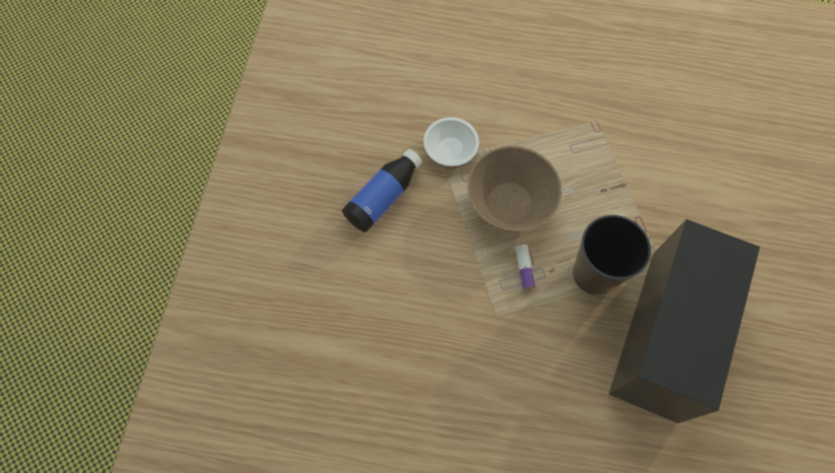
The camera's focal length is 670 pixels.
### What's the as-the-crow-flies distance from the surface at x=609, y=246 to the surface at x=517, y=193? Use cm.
16.0cm

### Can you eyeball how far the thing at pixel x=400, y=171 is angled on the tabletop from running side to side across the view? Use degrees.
51°

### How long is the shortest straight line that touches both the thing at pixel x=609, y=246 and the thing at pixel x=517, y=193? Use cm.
5.7cm

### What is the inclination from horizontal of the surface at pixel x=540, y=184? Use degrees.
55°

